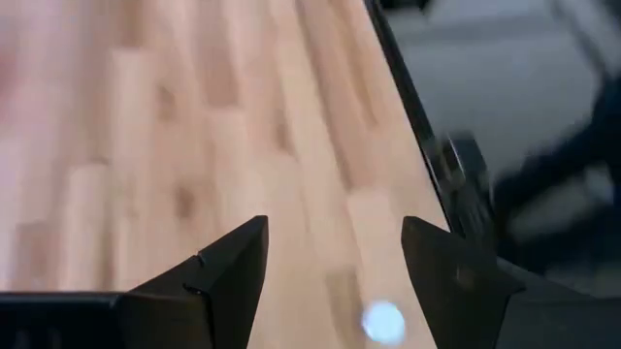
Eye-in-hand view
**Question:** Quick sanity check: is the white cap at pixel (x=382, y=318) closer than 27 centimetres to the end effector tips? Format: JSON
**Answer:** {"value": true}

